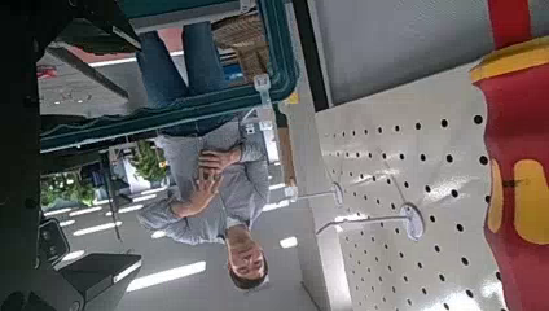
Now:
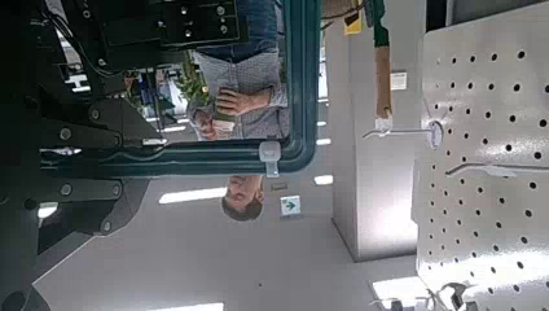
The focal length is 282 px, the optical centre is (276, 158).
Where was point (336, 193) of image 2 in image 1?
[301, 255]
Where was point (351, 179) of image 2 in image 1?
[312, 238]
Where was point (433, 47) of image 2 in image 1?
[321, 124]
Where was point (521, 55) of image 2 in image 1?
[365, 131]
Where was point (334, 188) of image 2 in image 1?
[299, 250]
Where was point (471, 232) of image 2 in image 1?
[378, 278]
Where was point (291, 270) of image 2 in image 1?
out of view
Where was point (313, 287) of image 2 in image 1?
out of view
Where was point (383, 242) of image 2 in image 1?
hidden
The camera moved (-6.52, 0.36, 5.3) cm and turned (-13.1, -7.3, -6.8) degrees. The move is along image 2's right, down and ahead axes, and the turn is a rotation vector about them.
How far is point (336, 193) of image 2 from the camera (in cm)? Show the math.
Same point in image 1: (301, 255)
Lens distortion: small
Without the rotation = (301, 255) rotated by (13.1, 7.3, 6.8) degrees = (328, 192)
Disparity in x = 328 - 336 = -8 px, too small to triangulate
Depth ≈ 287.6 cm
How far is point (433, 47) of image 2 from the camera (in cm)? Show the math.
Same point in image 1: (321, 124)
Lens distortion: small
Without the rotation = (321, 124) rotated by (13.1, 7.3, 6.8) degrees = (371, 62)
Disparity in x = 371 - 433 = -62 px
Pixels from centre = 371 - 276 = 95 px
Depth = (focal length · move right - pixels from centre · move ahead) / disparity = (282 · (-6.52) - 95 · 5.3) / (-62) = (-1838.64 - 503.5) / (-62) = -2342.14 / (-62) = 37.8 cm
